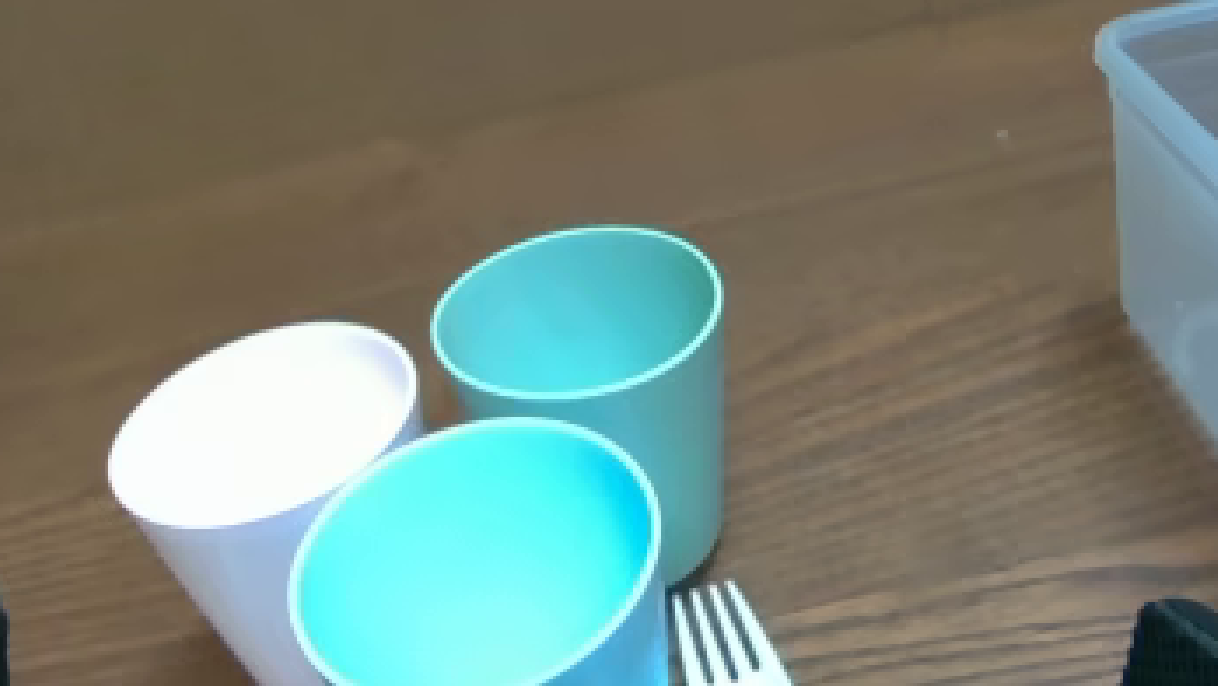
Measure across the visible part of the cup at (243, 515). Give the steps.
Actual size ≈ 7.7 cm
Opposite edges: (212, 621), (301, 323)
Apparent size = √((301 - 212)² + (621 - 323)²) = 311 px
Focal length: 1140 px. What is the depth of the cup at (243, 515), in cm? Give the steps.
Depth = focal length · actual size / apparent size = 1140 · 7.7 / 311 = 28.2 cm
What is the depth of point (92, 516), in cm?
39.0
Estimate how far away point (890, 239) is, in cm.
44.2
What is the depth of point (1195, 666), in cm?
8.5
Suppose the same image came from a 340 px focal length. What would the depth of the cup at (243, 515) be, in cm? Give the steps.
Depth = focal length · actual size / apparent size = 340 · 7.7 / 311 = 8.4 cm
